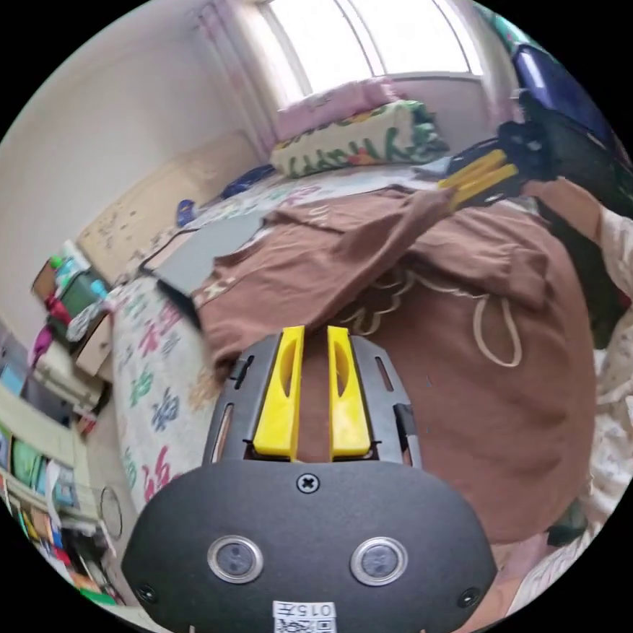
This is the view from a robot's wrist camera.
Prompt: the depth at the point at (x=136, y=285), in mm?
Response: approx. 1203 mm

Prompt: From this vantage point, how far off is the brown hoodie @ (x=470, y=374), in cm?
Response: approx. 22.2 cm

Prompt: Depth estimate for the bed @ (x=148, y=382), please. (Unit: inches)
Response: approx. 17.3 in

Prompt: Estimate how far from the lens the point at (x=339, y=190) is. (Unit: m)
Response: approx. 0.837 m

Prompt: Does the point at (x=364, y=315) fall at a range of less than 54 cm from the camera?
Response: yes

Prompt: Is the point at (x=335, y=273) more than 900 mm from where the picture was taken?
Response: no

